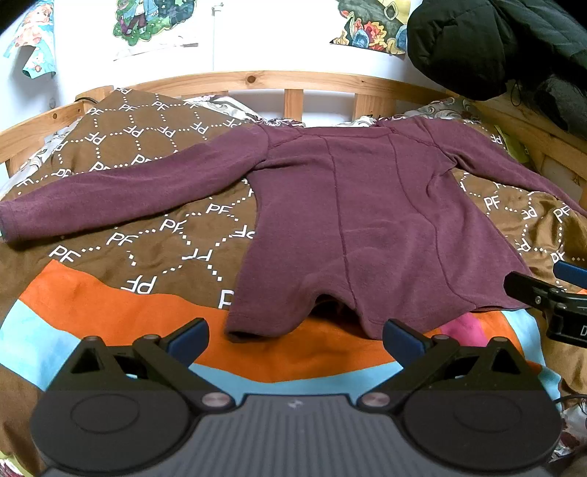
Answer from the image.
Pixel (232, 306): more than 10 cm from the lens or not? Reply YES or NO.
YES
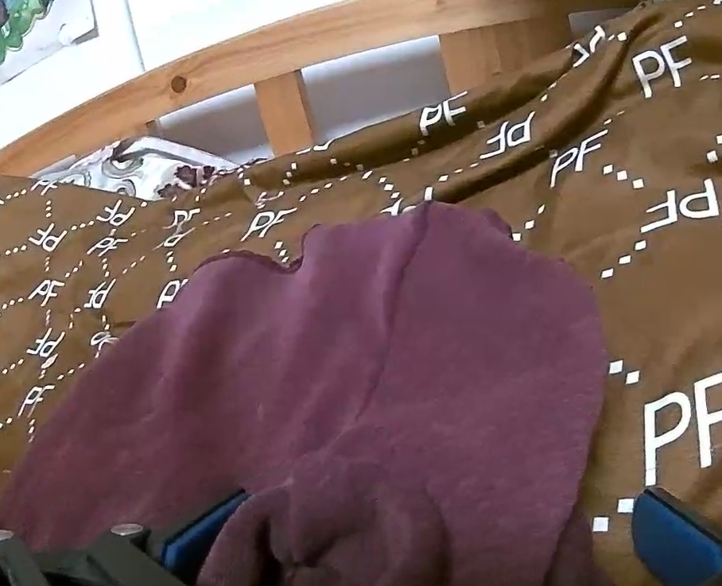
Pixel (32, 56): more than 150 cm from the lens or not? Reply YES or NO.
NO
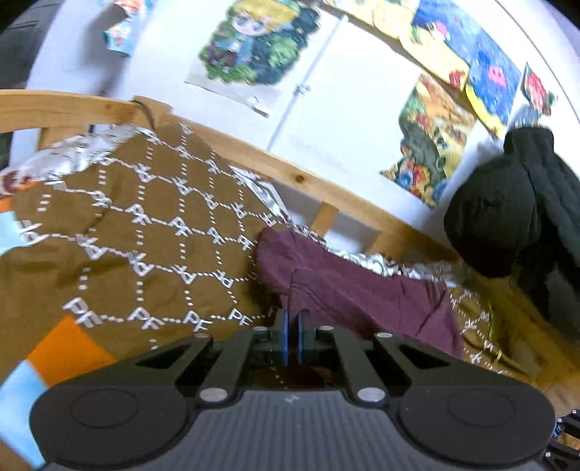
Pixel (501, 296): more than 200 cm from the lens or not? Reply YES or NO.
NO
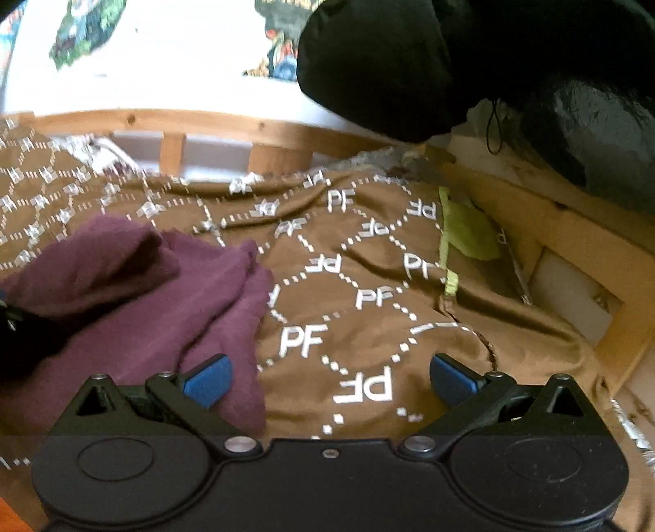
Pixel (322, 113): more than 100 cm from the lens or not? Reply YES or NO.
NO
